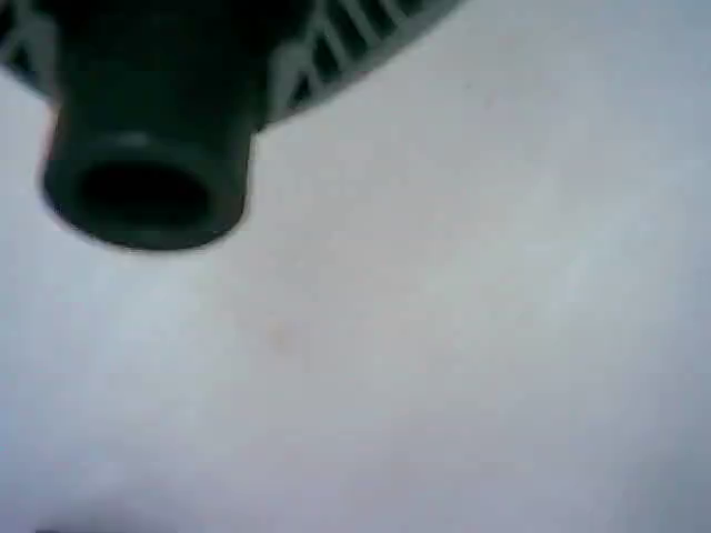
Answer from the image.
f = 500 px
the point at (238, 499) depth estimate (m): 0.20
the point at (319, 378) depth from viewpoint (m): 0.22
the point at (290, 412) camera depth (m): 0.21
